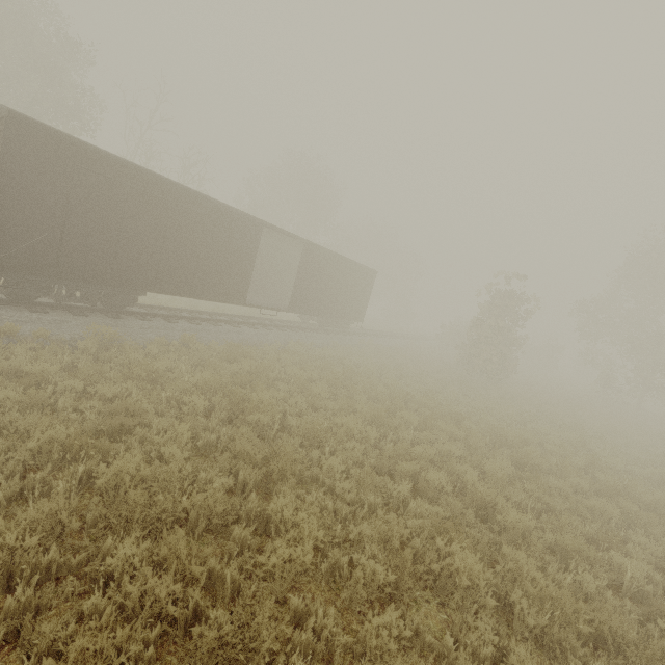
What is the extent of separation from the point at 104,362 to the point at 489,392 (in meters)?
17.2

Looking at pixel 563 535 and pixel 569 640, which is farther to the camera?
pixel 563 535

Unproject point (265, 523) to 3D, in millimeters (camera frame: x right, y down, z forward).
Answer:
(-935, 2659, 4637)

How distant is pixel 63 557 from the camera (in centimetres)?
334

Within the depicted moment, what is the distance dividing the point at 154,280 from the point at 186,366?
149 inches

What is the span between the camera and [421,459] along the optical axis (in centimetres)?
754

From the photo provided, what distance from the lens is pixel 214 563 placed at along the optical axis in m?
3.71

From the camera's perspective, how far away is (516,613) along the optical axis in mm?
4020

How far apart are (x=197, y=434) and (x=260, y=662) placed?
401cm

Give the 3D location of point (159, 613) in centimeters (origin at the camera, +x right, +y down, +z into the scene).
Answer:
(-171, 279, 329)

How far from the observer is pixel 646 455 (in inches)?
491

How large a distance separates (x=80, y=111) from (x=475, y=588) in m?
28.7

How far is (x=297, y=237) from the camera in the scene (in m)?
15.6

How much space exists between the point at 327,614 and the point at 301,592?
520 millimetres

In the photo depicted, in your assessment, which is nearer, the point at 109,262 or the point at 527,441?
the point at 109,262

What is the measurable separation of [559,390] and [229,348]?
2572cm

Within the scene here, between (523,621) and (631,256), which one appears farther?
(631,256)

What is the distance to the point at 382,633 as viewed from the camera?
3332mm

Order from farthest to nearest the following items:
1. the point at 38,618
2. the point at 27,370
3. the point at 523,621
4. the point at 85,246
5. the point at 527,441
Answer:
the point at 527,441
the point at 85,246
the point at 27,370
the point at 523,621
the point at 38,618

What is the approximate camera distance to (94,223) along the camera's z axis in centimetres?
935

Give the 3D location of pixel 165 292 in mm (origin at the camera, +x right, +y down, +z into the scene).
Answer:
(-5788, -1388, 11539)

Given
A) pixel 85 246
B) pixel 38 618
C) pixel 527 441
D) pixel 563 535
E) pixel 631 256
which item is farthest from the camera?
pixel 631 256

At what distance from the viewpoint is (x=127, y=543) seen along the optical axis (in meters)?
3.32
